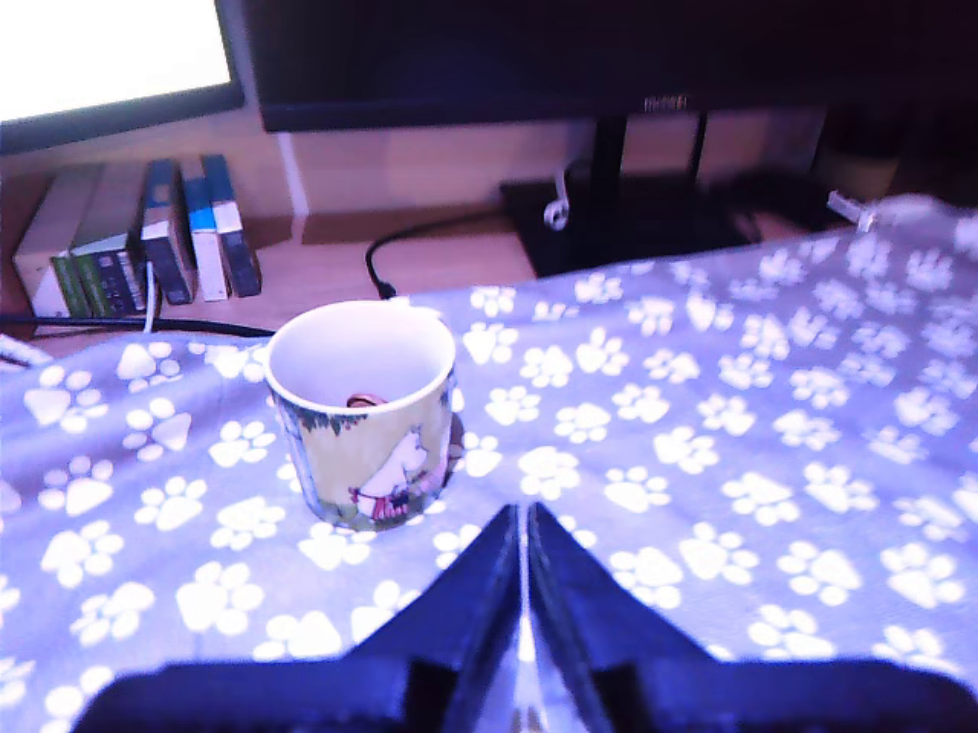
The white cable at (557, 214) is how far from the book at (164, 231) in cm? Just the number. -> 29.2
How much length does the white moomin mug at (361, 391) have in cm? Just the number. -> 10.8
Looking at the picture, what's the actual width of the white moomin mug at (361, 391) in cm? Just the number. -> 7.3
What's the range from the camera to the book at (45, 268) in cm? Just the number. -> 43.0
